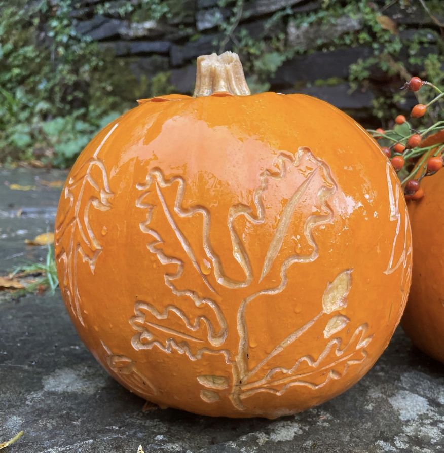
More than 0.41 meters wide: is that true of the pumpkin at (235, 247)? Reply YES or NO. NO.
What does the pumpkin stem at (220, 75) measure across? 3.4 centimeters wide.
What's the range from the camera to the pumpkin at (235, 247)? The pumpkin at (235, 247) sits about 42.3 centimeters away.
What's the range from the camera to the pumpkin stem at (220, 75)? Looks like 49.4 centimeters.
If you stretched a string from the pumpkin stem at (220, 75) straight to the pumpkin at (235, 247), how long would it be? It's about 13.8 centimeters.
